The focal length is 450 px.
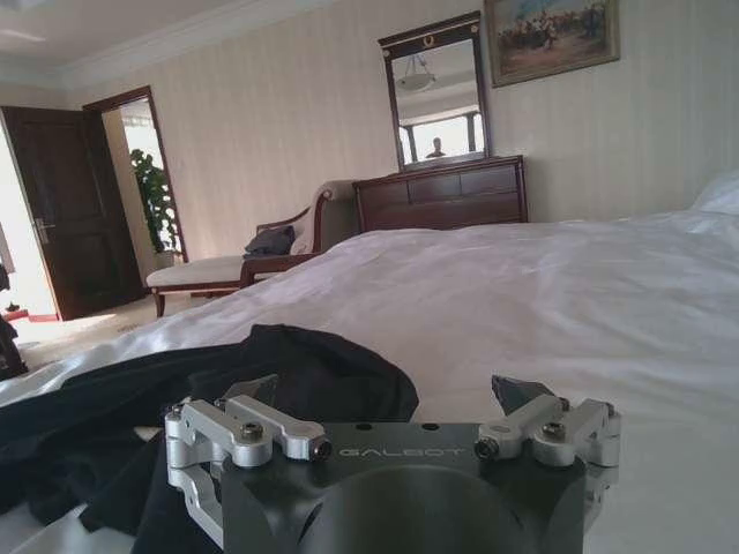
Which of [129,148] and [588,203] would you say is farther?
[129,148]

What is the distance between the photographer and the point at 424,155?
11.198ft

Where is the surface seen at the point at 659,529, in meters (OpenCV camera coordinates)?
(0.142, 0.120, 0.216)

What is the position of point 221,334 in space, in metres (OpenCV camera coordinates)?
(-0.197, 0.075, 0.622)

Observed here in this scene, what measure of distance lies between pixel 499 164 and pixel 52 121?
411.2 centimetres

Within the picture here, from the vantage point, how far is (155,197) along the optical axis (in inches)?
192.55

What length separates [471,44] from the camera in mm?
3112

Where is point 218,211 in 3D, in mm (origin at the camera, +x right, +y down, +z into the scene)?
(-1368, -644, 4252)

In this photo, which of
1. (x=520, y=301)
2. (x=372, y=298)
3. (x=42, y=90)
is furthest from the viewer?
(x=42, y=90)

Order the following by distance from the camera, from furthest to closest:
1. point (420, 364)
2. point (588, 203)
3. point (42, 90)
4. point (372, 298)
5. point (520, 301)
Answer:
1. point (42, 90)
2. point (588, 203)
3. point (372, 298)
4. point (520, 301)
5. point (420, 364)

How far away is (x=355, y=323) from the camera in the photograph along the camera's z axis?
59.9cm

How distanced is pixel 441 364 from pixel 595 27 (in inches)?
128.72

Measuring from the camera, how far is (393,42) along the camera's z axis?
10.656ft

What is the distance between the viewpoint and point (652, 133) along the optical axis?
9.485 feet

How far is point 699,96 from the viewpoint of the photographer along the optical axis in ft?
9.06

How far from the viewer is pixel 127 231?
15.906 feet

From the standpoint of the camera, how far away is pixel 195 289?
3.64m

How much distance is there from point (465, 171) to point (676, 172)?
4.461 feet

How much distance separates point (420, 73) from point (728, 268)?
3067mm

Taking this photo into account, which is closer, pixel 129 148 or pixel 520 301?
pixel 520 301

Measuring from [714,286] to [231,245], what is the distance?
4.12 m

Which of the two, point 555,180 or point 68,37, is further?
point 68,37

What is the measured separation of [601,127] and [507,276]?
281.9cm
